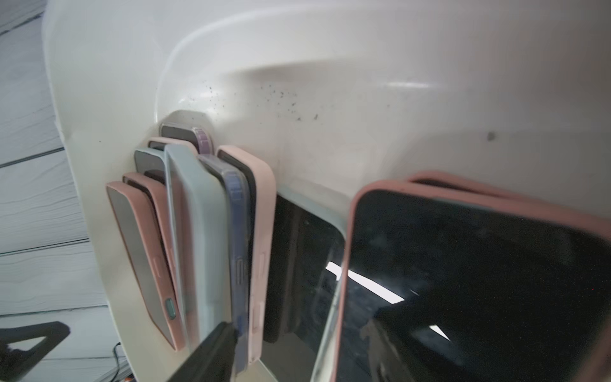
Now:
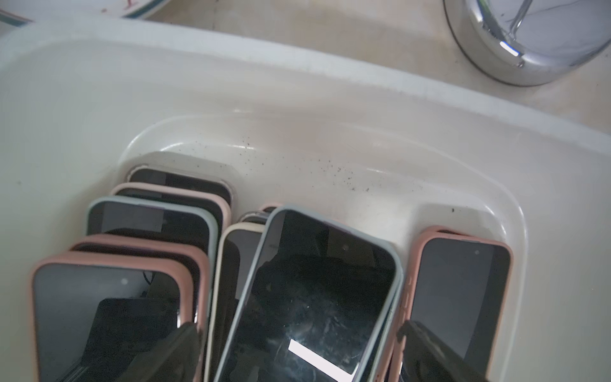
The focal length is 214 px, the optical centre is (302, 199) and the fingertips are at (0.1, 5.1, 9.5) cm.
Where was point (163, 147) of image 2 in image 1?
[176, 105]
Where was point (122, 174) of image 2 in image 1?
[158, 132]
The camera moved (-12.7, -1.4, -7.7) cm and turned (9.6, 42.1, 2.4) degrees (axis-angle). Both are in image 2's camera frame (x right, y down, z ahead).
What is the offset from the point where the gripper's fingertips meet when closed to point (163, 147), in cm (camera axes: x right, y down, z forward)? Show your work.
Same point in image 1: (176, 105)
Lens distortion: small
Corrected for the turn = (176, 105) rotated by (-9.6, -42.1, -2.4) degrees = (-317, 48)
Disparity in x = -317 − 163 = -480 px
Pixels from centre = -317 − 302 = -619 px
Depth = (focal length × move right − pixels from centre × move ahead) / disparity = (214 × (-12.7) − (-619) × (-7.7)) / (-480) = (-2717.8 − 4766.3) / (-480) = -7484.1 / (-480) = 15.6 cm
Right of the camera ≈ -10.1 cm
Down from the camera ≈ -3.5 cm
Offset = (right, down, depth) − fingertips = (-10.1, -3.5, 15.6) − (0.1, 5.1, 9.5) = (-10.2, -8.6, 6.1) cm
Would the fingertips close on that exact spot? no
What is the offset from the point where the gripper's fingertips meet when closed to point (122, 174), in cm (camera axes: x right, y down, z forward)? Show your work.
Same point in image 1: (158, 132)
Lens distortion: small
Corrected for the turn = (158, 132) rotated by (-9.6, -42.1, -2.4) degrees = (-493, 95)
Disparity in x = -493 − 122 = -615 px
Pixels from centre = -493 − 302 = -795 px
Depth = (focal length × move right − pixels from centre × move ahead) / disparity = (214 × (-12.7) − (-795) × (-7.7)) / (-615) = (-2717.8 − 6121.5) / (-615) = -8839.3 / (-615) = 14.4 cm
Right of the camera = (x − centre x) × depth / focal length = (122 − 302) × 14.4 / 214 = -12.1 cm
Down from the camera = (y − centre y) × depth / focal length = (174 − 199) × 14.4 / 214 = -1.7 cm
Offset = (right, down, depth) − fingertips = (-12.1, -1.7, 14.4) − (0.1, 5.1, 9.5) = (-12.2, -6.8, 4.9) cm
Would the fingertips close on that exact spot? no
